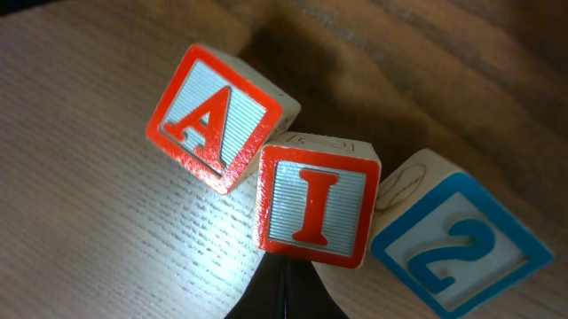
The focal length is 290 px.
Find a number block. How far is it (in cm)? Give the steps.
Pixel: (320, 169)
Endpoints: (258, 189), (372, 207)
Span in pixels = sqrt((372 - 258)**2 + (207 - 189)**2) = 115 px
Physical span ~ 2.8 cm
Distance = focal length * physical span / span in pixels = 290 * 2.8 / 115 = 7.1 cm
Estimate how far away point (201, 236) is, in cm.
11.8
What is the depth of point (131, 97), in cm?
11.2
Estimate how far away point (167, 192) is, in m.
0.117
